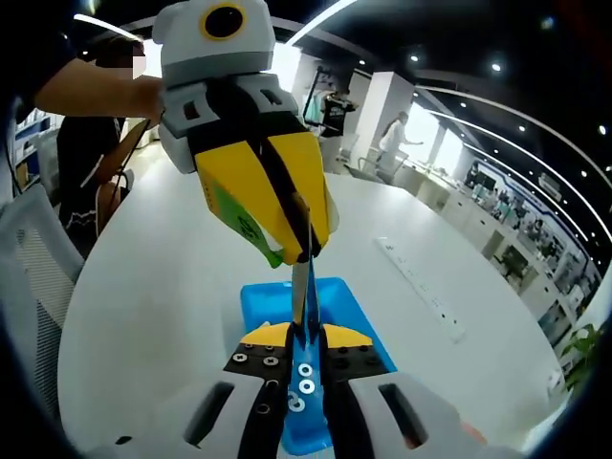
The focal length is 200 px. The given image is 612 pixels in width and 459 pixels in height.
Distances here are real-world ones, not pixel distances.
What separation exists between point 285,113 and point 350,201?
550 millimetres

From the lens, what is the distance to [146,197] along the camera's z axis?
35.1cm

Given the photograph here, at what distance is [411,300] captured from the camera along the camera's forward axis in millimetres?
309

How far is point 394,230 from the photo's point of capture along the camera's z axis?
52.6 centimetres

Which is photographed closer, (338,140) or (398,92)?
(338,140)

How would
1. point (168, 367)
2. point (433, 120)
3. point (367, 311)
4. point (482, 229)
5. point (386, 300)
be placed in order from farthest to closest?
point (433, 120) → point (482, 229) → point (386, 300) → point (367, 311) → point (168, 367)

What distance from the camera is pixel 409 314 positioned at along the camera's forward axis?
28.2cm

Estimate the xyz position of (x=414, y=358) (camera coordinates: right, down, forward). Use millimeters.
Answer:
(146, 169, 212)

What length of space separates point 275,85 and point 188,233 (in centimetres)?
28.7

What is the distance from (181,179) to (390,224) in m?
0.605

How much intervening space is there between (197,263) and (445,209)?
271.3cm

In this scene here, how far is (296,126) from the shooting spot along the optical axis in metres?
0.085

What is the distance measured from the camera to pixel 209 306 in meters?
0.212

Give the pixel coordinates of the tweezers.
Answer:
(302, 276)

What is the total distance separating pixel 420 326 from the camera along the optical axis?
263mm

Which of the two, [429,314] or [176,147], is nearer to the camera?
[176,147]

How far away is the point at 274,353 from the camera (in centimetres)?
7.6

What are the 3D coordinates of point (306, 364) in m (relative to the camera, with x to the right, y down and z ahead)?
(-0.002, 0.136, 0.180)
